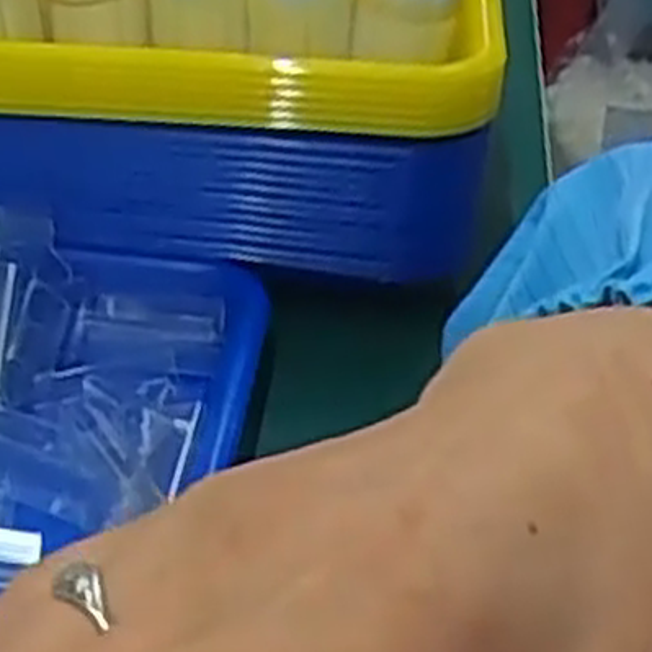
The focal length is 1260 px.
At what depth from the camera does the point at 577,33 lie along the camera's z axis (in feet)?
6.07

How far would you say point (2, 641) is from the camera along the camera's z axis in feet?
0.63

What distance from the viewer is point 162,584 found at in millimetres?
189

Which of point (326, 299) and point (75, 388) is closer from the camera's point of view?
point (75, 388)

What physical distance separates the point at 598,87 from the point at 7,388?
158.7cm

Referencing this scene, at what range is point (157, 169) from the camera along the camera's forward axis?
0.49m

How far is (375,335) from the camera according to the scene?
541mm

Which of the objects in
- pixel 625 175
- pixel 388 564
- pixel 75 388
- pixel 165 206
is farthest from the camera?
pixel 165 206

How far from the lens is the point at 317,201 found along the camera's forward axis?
0.50m

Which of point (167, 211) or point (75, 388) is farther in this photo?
point (167, 211)

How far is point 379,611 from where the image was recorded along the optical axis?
169 millimetres

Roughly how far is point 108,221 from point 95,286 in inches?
1.06

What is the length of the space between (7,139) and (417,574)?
359mm

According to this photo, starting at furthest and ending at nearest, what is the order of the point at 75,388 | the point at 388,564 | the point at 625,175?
the point at 75,388 → the point at 625,175 → the point at 388,564

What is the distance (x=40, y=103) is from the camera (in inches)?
18.69

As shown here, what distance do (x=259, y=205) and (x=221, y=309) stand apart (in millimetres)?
44

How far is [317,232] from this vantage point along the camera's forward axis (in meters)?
0.51

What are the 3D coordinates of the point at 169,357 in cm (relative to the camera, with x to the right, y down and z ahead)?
(-6.1, 1.2, 48.7)

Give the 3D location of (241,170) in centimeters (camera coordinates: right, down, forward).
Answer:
(-3.3, -6.0, 49.3)

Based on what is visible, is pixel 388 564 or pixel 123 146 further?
pixel 123 146

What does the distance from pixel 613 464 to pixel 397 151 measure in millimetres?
288

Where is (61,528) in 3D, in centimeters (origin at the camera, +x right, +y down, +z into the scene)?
(-8.8, 6.7, 41.1)

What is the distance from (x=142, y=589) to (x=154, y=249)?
33.3cm
